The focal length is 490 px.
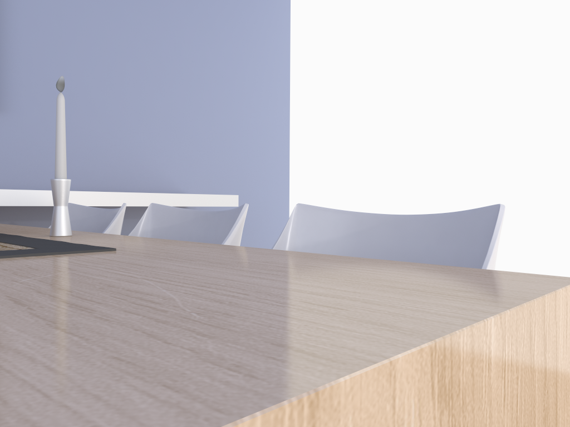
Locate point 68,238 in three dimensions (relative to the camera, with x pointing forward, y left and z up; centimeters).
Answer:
(99, 43, -5)

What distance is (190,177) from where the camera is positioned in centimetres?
296

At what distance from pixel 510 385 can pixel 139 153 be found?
2.60m

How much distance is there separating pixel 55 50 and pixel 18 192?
35.2 inches

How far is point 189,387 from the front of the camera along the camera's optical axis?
0.19m

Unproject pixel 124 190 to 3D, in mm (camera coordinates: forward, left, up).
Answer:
(2654, 861, 121)

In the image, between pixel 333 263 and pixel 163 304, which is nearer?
pixel 163 304

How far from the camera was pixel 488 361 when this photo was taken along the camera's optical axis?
1.01ft

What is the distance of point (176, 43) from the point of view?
2.87 meters

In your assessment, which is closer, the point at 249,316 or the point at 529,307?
the point at 249,316

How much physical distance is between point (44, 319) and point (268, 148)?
10.4ft

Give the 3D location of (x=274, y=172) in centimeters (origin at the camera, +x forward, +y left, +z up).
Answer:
(347, 7, 29)

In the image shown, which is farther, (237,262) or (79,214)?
(79,214)

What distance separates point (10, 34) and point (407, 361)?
2546 mm

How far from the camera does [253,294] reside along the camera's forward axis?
0.39 metres

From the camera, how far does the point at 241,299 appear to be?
1.19 ft

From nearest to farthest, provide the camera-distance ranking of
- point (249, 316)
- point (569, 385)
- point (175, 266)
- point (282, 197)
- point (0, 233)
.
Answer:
point (249, 316)
point (569, 385)
point (175, 266)
point (0, 233)
point (282, 197)

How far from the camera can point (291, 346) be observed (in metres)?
0.25

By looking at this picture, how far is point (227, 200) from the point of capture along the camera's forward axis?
8.44ft

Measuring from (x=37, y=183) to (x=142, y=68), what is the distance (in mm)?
853

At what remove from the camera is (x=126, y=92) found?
2.65 meters

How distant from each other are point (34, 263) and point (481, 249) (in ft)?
2.10

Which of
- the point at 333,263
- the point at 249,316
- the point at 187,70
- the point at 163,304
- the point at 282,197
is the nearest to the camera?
the point at 249,316
